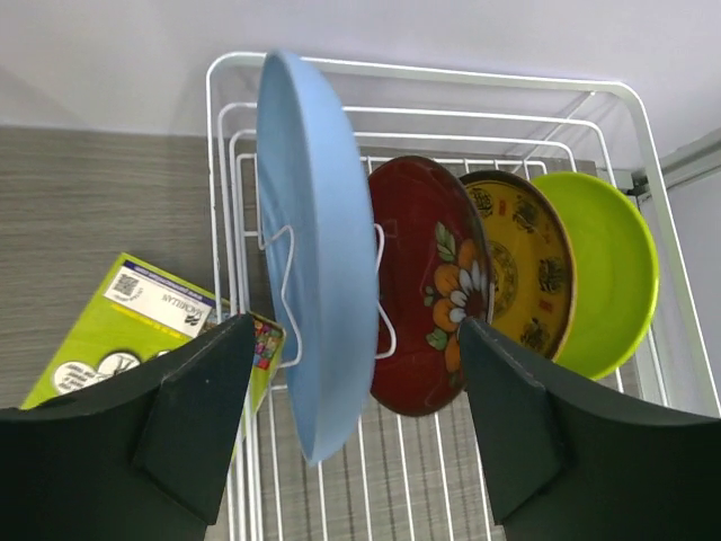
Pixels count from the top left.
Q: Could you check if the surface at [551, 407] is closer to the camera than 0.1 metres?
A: Yes.
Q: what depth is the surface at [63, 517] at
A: Roughly 0.060 metres.
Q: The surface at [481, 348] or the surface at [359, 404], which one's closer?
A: The surface at [481, 348].
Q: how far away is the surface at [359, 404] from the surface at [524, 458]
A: Roughly 0.085 metres.
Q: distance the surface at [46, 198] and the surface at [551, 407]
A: Roughly 0.355 metres.
